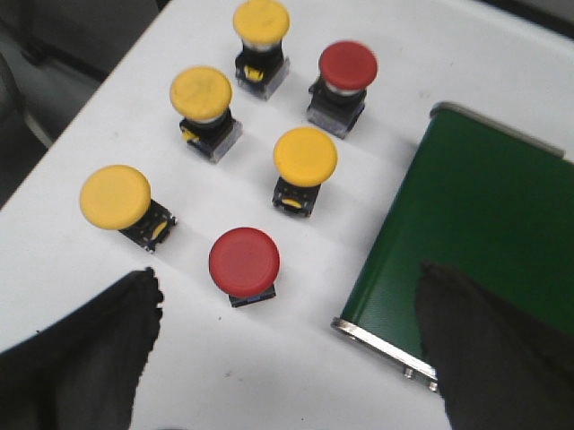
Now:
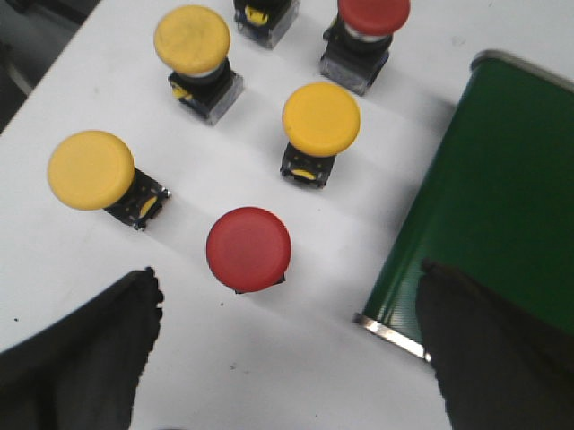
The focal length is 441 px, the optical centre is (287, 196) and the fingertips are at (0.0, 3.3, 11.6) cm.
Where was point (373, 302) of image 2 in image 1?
[349, 309]
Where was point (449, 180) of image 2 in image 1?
[409, 205]
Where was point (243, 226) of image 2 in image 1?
[240, 242]
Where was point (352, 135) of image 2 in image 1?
[331, 168]
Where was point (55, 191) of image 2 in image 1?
[84, 213]
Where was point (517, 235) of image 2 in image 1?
[467, 251]
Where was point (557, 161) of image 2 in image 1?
[500, 191]
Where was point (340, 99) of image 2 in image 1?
[321, 140]
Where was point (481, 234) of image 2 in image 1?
[437, 251]
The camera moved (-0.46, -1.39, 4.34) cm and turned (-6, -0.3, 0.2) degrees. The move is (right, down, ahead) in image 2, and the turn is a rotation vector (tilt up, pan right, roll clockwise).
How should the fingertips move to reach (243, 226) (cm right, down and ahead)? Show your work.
Match in image 1: (240, 242)
Lens distortion: small
With the camera's turn undone = (240, 242) rotated by (6, 0.3, -0.2) degrees = (243, 196)
Shift in y = 196 - 226 = -30 px
Pixels from centre = 196 - 196 = 0 px
Depth = (focal length * move down - pixels from centre * move ahead) / shift = (441 * (-1.39) - 0 * 4.34) / (-30) = (-612.99 - 0) / (-30) = -612.99 / (-30) = 20.4 cm
Right of the camera = (x - centre x) * depth / focal length = (243 - 287) * 20.4 / 441 = -2.0 cm
Down from the camera = (y - centre y) * depth / focal length = (226 - 196) * 20.4 / 441 = 1.4 cm
Offset = (right, down, depth) - fingertips = (-2.0, 1.4, 20.4) - (0.0, 3.3, 11.6) = (-2.0, -1.9, 8.8) cm
Is that point where the fingertips would close? no
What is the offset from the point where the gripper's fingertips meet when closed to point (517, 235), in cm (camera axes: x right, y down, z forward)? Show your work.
Match in image 1: (467, 251)
Lens distortion: small
With the camera's turn undone = (467, 251) rotated by (6, 0.3, -0.2) degrees = (468, 204)
Shift in x = 468 - 517 = -49 px
Pixels from centre = 468 - 287 = 181 px
Depth = (focal length * move right - pixels from centre * move ahead) / shift = (441 * (-0.46) - 181 * 4.34) / (-49) = (-202.86 - 785.54) / (-49) = -988.4 / (-49) = 20.2 cm
Right of the camera ~ 10.4 cm
Down from the camera ~ 1.7 cm
Offset = (right, down, depth) - fingertips = (10.4, 1.7, 20.2) - (0.0, 3.3, 11.6) = (10.4, -1.6, 8.6) cm
Is that point where the fingertips would close? no
